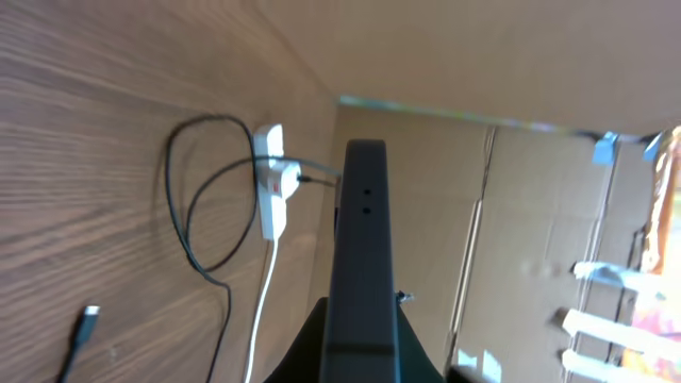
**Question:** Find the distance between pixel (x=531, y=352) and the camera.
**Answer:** 0.946 meters

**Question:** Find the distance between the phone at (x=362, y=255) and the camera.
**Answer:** 0.080 meters

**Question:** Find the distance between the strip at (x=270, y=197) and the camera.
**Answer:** 0.570 meters

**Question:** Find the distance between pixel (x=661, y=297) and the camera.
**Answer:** 0.880 meters

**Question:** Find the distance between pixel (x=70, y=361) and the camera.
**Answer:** 0.269 meters

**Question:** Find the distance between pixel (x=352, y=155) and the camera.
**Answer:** 0.107 meters

